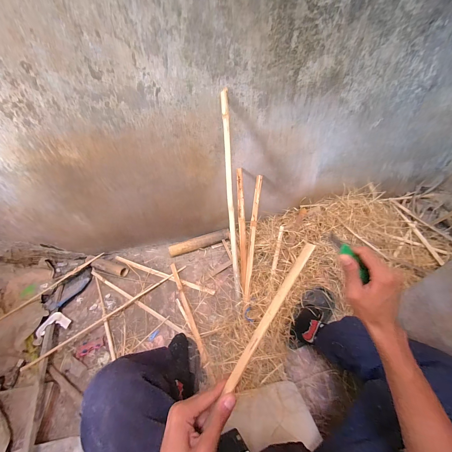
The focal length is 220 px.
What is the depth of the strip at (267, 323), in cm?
32.0
